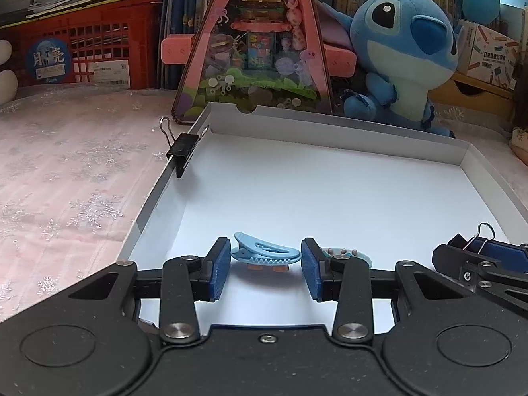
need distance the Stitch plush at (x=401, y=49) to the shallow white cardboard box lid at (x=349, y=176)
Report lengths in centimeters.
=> 15.6 cm
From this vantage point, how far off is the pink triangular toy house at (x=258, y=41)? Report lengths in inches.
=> 11.6 in
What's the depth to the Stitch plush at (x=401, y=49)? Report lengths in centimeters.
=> 27.9 cm
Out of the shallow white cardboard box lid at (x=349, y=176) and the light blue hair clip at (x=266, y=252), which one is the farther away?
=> The shallow white cardboard box lid
